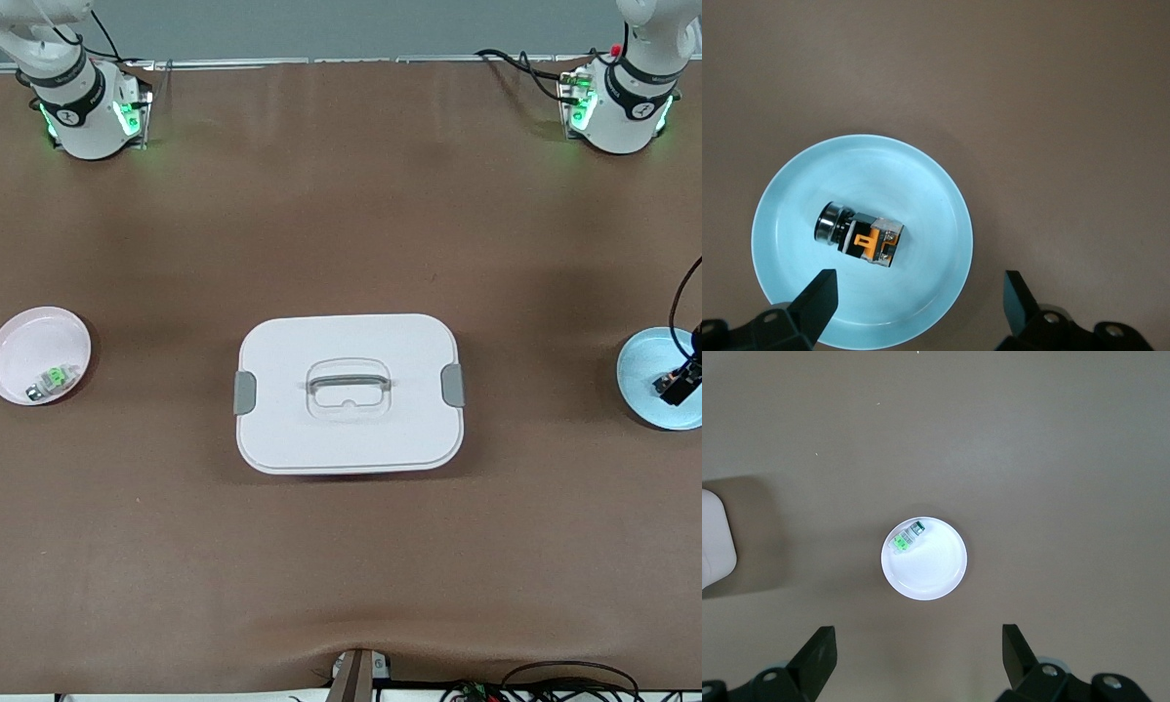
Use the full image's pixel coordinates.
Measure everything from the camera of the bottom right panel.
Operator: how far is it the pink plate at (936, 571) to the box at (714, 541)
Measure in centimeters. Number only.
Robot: 45.1
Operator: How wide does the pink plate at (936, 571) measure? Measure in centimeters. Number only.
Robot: 18.6
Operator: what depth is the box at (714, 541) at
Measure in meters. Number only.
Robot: 0.555
